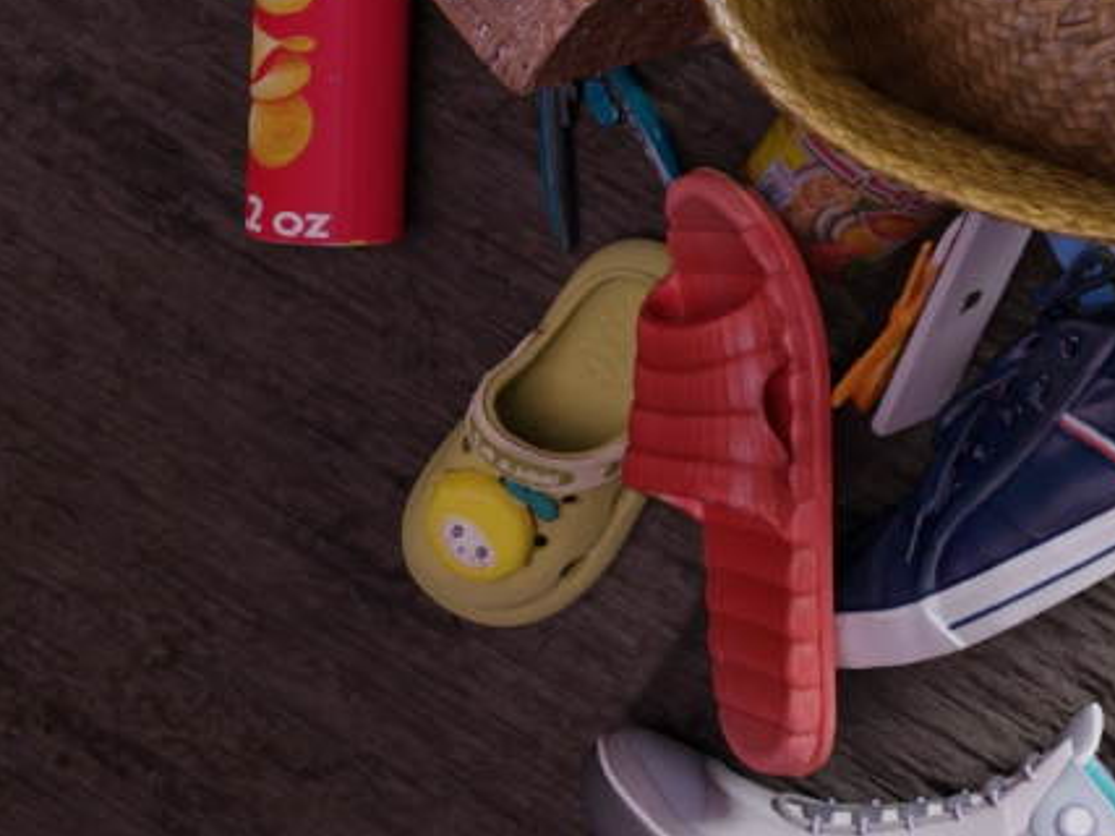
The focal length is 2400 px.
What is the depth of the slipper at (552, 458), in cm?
102.2
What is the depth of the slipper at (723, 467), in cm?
96.0
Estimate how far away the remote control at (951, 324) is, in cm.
97.6
